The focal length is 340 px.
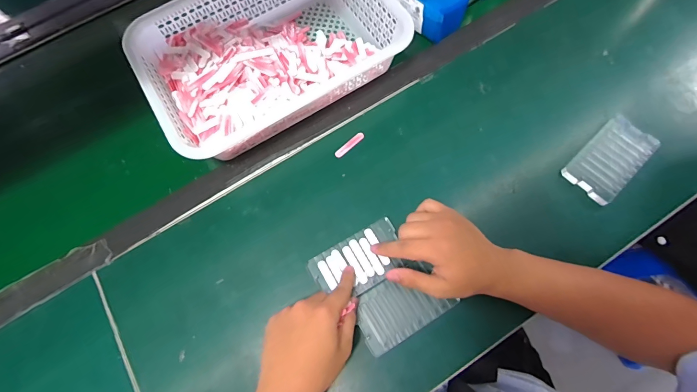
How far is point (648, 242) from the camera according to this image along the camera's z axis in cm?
70.8

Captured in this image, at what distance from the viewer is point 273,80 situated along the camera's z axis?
0.48 metres

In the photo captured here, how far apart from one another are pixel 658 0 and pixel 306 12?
602 millimetres

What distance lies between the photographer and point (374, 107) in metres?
0.51

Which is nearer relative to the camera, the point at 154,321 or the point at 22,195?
the point at 154,321

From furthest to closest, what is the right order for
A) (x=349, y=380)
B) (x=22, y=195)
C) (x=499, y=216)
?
(x=22, y=195), (x=499, y=216), (x=349, y=380)

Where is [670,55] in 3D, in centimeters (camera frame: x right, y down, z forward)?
(48.0, -20.9, 51.3)

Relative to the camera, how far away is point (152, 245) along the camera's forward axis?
1.530 feet

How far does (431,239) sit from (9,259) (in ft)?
2.31

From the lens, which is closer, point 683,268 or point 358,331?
point 358,331

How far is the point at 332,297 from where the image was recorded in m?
0.37

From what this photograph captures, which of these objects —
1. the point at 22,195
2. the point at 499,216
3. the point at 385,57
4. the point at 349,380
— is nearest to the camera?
the point at 349,380

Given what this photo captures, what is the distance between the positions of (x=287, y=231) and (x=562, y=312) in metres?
0.33

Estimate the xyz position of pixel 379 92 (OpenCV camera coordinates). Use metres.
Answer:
(0.047, -0.157, 0.523)

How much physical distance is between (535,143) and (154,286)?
1.821ft

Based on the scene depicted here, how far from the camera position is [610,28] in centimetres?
55.7

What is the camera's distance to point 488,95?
0.51 metres

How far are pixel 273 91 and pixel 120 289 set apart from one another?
332 millimetres

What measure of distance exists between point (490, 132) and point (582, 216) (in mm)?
163

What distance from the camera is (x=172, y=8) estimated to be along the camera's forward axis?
1.700 feet

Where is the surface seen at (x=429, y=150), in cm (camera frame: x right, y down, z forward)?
(11.4, -6.4, 48.3)

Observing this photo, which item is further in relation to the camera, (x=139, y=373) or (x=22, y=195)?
(x=22, y=195)

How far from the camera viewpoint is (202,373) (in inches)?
16.04
